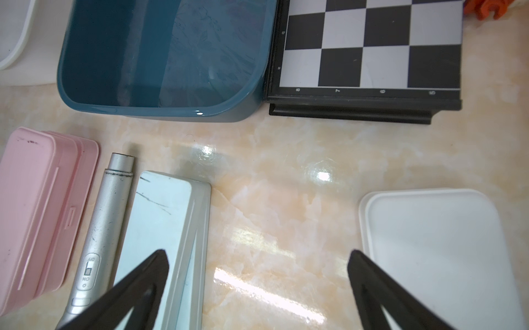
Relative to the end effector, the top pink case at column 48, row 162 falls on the left.
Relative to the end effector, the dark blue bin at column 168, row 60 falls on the left.
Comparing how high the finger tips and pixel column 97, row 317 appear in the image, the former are higher.
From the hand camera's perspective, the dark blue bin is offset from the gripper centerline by 8.7cm up.
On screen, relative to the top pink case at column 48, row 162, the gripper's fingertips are lower.
